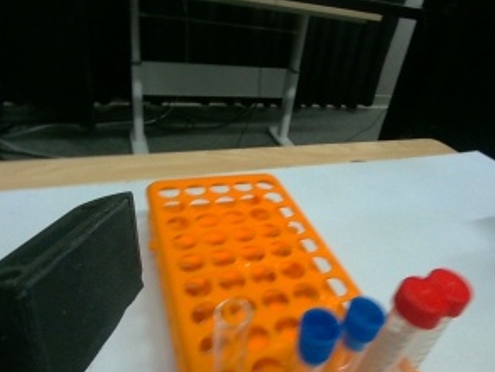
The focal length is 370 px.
Carrying the blue cap at (x=320, y=330) to the orange rack at (x=237, y=246) means a horizontal move to the left in the frame.
the orange rack at (x=237, y=246) is the destination; in depth from the camera, the blue cap at (x=320, y=330) goes farther
In image terms, the vertical direction the orange rack at (x=237, y=246) must move to reach the blue cap at (x=320, y=330) is down.
